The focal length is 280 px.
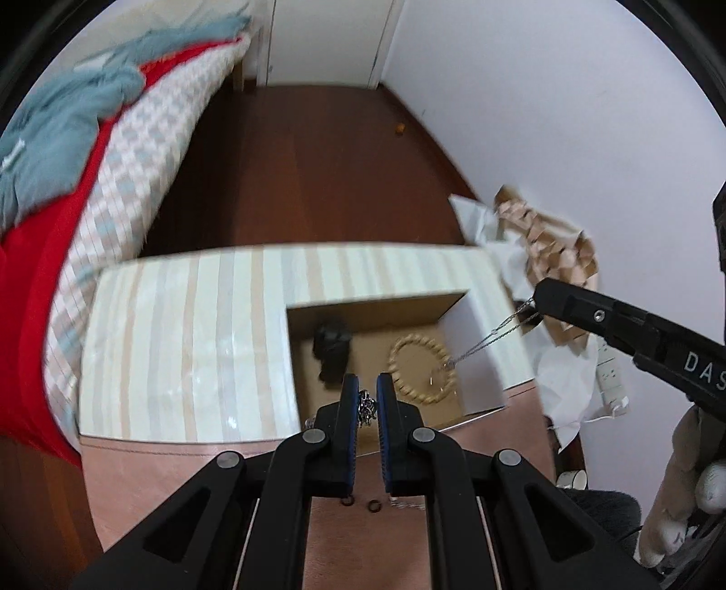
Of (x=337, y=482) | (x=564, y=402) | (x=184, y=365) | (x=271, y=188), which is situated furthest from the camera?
(x=271, y=188)

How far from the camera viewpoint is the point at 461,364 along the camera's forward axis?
27.9 cm

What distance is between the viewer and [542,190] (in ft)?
2.440

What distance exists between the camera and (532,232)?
2.443ft

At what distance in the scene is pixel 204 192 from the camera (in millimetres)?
884

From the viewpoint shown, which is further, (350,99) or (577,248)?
(350,99)

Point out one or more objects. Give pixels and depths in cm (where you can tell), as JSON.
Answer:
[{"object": "silver chain bracelet", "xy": [366, 410]}, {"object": "open white box", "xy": [477, 359], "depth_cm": 25.2}, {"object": "beige bead bracelet", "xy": [422, 372]}]

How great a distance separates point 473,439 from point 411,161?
1317mm

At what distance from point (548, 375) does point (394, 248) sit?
2.016 feet

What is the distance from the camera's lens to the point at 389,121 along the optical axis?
4.662 ft

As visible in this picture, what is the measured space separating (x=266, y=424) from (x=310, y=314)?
11.1cm

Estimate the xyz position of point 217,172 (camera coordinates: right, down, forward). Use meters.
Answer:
(-0.617, -0.569, 0.945)

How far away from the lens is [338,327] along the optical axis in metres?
0.209

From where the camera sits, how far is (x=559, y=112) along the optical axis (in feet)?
1.836

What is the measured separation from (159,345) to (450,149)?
1412 mm

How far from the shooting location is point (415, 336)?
29.3 centimetres

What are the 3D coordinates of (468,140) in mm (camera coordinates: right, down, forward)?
(472, -763, 1040)
